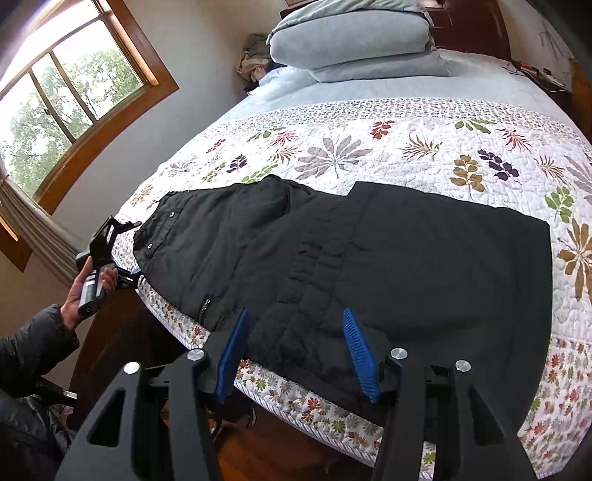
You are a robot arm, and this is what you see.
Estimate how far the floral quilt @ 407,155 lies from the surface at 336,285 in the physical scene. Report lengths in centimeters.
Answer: 30.6 cm
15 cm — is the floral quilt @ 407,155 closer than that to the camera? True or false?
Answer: false
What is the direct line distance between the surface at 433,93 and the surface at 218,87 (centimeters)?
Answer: 183.8 cm
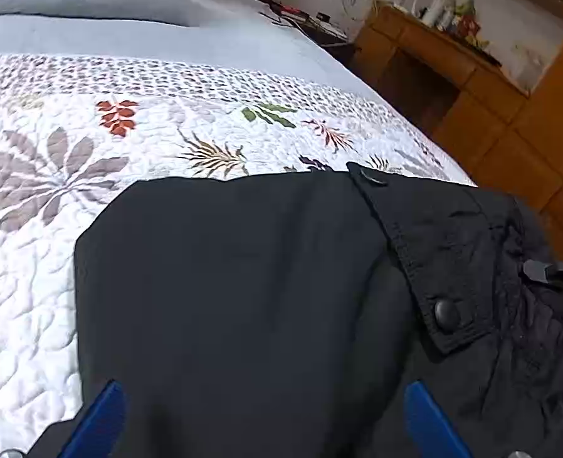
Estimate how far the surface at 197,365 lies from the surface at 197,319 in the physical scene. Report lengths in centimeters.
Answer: 2.4 cm
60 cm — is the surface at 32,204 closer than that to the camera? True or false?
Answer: true
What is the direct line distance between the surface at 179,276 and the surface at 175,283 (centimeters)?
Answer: 0.4 cm
